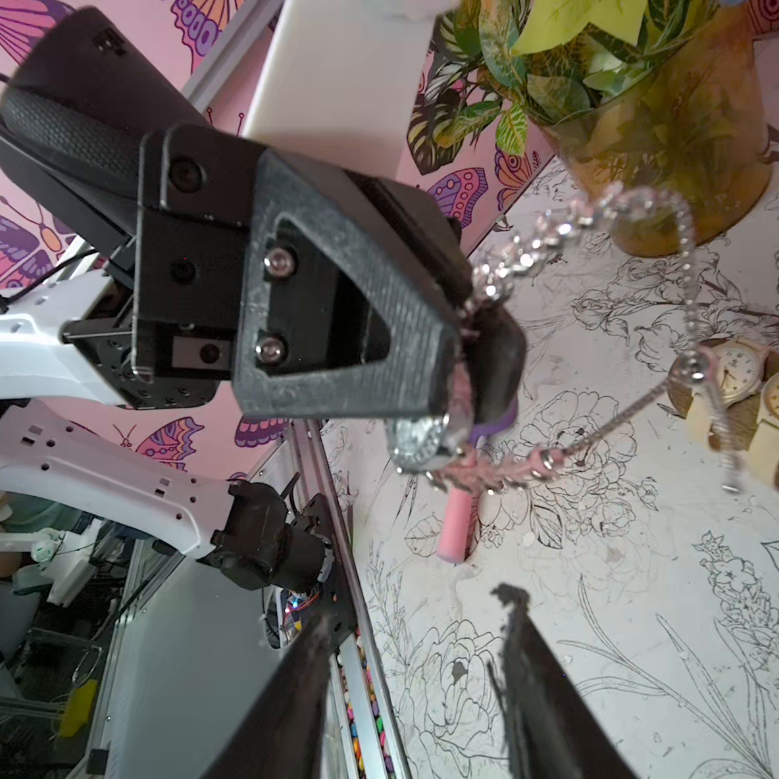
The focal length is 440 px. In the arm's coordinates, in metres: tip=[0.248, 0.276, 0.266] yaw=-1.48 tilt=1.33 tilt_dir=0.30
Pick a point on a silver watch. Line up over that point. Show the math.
Silver watch: pixel (420, 439)
Spot straight below the gripper: (733, 775)
Gap right in the image ≈ 0.025 m, ignoring height (the point only appears left of the landing spot because of the viewpoint)
Gap up in the image ≈ 0.022 m
Image right, in the arm's axes = (cos(yaw), sin(yaw)) = (cos(-1.48), sin(-1.48)) = (0.091, -0.996)
Image up, in the arm's axes = (-sin(yaw), cos(yaw)) = (0.996, 0.091)
Move = gap right × image right + gap up × image up = 0.025 × (0.091, -0.996) + 0.022 × (0.996, 0.091) = (0.024, -0.023) m
New position = tip + move = (0.248, 0.276) + (0.024, -0.023) = (0.272, 0.253) m
Length of the move = √(0.024² + (-0.023)²) = 0.033 m
Lined up before moving (within 0.02 m)? 0.033 ≥ 0.02, so no
